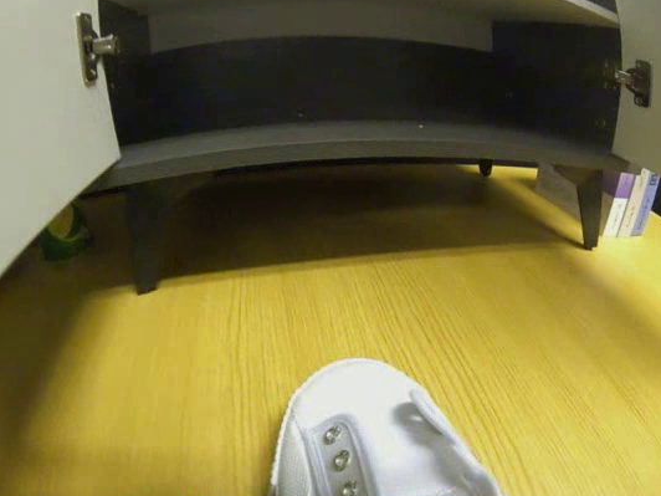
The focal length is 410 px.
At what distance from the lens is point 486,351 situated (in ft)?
0.813

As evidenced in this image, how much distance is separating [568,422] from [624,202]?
1.158 ft

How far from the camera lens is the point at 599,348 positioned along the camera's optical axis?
9.67 inches

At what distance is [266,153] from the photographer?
252mm

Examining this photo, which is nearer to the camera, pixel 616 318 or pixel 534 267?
pixel 616 318

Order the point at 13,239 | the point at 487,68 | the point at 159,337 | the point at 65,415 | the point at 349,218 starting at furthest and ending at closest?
the point at 487,68 > the point at 349,218 > the point at 159,337 > the point at 65,415 > the point at 13,239

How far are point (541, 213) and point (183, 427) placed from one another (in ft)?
1.594

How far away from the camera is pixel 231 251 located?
0.368 metres

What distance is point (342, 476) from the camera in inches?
4.58

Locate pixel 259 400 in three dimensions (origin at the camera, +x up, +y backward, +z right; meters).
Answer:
(-0.099, -0.211, -0.041)

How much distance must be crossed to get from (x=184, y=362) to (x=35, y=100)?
204 millimetres

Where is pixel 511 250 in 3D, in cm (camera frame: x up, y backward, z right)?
(0.4, -37.4, 18.2)

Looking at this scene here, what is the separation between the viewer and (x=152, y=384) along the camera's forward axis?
218mm

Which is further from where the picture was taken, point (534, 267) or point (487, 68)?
point (487, 68)

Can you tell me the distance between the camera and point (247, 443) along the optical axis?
0.182 metres

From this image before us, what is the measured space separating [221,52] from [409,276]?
37.9cm

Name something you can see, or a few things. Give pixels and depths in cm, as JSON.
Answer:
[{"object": "shoe cabinet", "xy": [358, 144], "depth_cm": 26.1}, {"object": "wooden floor", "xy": [595, 367], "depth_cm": 22.9}, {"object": "white shoe", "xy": [373, 491], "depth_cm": 10.4}]

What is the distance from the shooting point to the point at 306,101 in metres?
0.485
